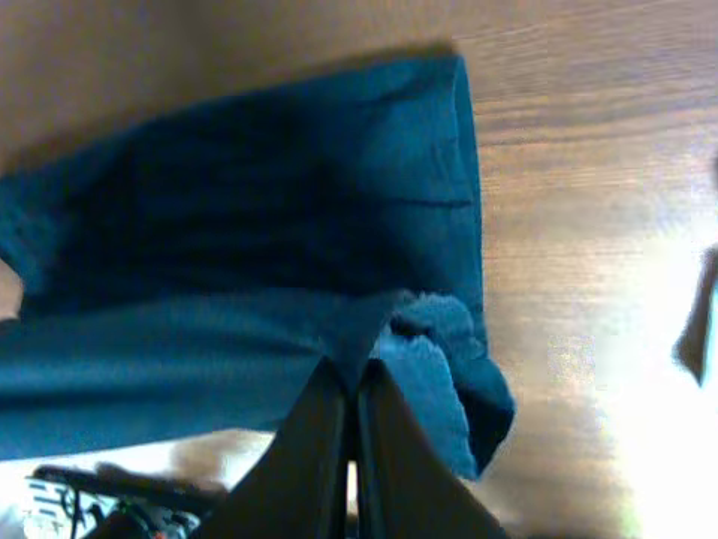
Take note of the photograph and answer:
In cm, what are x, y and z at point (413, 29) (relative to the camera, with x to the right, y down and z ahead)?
(3.5, -15.3, 30.9)

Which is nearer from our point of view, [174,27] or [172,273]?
[174,27]

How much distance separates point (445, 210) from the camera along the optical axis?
1.090ft

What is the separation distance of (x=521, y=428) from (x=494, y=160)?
0.200m

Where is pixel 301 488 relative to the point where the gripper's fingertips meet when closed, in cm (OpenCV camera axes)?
(-0.5, -1.1, -4.2)

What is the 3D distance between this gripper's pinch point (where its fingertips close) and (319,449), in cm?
3.7

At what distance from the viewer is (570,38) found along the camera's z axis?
0.920ft

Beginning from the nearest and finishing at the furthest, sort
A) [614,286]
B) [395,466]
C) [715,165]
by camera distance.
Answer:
[395,466]
[715,165]
[614,286]

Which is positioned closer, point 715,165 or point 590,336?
point 715,165

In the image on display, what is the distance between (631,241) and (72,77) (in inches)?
18.09

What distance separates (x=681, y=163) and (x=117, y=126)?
422 millimetres

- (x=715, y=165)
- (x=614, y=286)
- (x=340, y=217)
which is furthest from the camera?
(x=340, y=217)

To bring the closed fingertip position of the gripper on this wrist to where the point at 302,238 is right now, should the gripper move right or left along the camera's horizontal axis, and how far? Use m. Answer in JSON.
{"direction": "left", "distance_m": 0.042}

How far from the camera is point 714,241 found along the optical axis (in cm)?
28.6

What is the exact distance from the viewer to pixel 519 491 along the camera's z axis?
38.3 centimetres

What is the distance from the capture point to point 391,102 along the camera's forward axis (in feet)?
1.058

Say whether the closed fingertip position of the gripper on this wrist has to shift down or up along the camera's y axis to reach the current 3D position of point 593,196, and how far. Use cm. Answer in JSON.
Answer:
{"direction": "up", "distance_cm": 7.9}

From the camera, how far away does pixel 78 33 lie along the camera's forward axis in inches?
15.72

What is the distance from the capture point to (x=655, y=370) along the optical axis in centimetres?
31.9

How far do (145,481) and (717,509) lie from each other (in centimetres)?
54.3

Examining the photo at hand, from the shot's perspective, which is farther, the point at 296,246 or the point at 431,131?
the point at 296,246

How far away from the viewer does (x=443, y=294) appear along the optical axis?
34.5cm

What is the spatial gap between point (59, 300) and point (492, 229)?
423 mm

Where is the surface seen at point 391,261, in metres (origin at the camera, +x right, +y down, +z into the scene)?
(0.023, -0.006, 0.354)

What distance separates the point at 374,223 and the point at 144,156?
0.687 ft

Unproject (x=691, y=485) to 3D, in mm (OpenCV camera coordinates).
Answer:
(228, 148, 333)

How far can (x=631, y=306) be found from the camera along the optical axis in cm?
31.3
